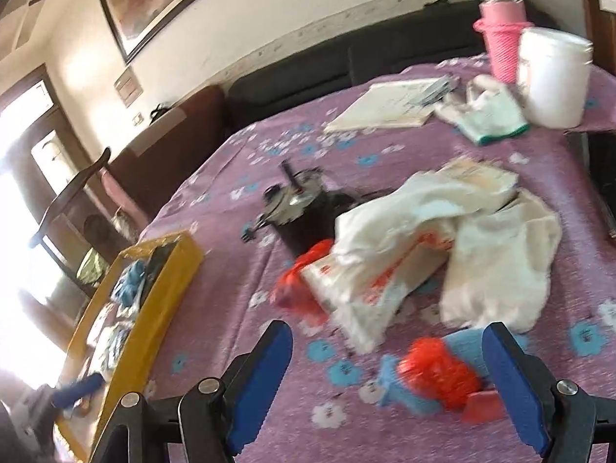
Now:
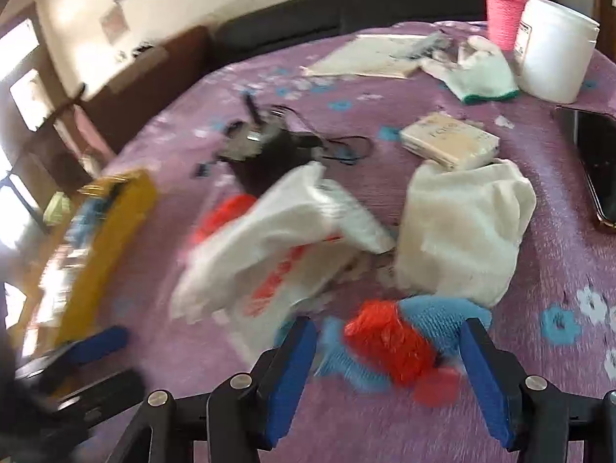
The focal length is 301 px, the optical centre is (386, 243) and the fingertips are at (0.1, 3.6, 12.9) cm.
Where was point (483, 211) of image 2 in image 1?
[514, 247]
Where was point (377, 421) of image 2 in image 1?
[433, 441]
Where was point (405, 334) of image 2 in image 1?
[453, 365]
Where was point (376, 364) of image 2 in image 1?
[429, 393]
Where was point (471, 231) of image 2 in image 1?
[506, 267]
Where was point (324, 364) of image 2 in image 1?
[384, 396]
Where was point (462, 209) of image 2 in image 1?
[495, 248]
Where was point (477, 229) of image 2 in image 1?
[511, 264]
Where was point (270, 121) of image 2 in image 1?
[307, 184]
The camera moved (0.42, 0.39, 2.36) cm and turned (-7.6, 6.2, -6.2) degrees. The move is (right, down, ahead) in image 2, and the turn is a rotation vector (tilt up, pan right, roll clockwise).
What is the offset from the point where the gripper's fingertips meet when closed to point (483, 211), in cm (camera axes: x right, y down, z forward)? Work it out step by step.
Same point in image 1: (514, 247)
Lens distortion: too large to triangulate
Depth by eye ≈ 15.9 cm
Right of the camera ≈ 5.3 cm
Down from the camera ≈ -1.8 cm
Offset = (right, down, depth) - fingertips = (5.3, -1.8, 15.9) - (0.1, 3.6, 12.9) = (5.2, -5.4, 3.0) cm
If I closed now, would that point be between the fingertips? no
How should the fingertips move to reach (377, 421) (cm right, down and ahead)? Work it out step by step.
Same point in image 1: (433, 441)
Lens distortion: too large to triangulate
Depth by eye ≈ 12.4 cm
Right of the camera ≈ -0.5 cm
Down from the camera ≈ 8.4 cm
Offset = (right, down, depth) - fingertips = (-0.5, 8.4, 12.4) - (0.1, 3.6, 12.9) = (-0.6, 4.8, -0.5) cm
If I closed now, would that point be between the fingertips? no
